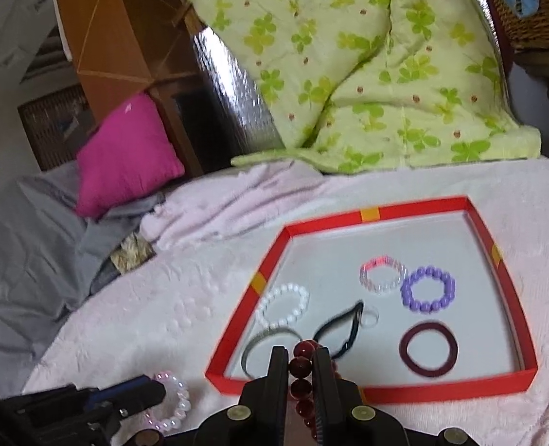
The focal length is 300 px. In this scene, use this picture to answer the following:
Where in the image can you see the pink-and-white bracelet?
(175, 401)

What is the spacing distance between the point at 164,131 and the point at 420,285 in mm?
885

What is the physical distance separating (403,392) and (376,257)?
18.9cm

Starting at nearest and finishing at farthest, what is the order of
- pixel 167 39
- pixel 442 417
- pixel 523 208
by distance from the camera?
pixel 442 417, pixel 523 208, pixel 167 39

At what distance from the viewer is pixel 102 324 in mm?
464

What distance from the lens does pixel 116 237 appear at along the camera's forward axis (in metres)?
0.718

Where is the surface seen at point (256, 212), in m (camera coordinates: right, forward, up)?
(-0.036, 0.615, 0.022)

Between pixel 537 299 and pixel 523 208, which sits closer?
pixel 537 299

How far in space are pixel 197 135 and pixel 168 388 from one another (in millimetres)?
983

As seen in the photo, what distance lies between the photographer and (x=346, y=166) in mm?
681

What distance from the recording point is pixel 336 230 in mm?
416

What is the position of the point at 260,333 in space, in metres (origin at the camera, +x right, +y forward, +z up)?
(-0.015, 0.289, -0.111)

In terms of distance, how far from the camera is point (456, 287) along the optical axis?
242 mm

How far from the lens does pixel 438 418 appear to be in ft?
0.480

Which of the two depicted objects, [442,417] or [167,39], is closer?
[442,417]

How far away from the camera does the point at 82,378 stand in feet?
1.107

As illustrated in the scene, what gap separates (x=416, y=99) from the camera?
66.9 cm

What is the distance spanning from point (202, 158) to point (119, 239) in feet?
1.501
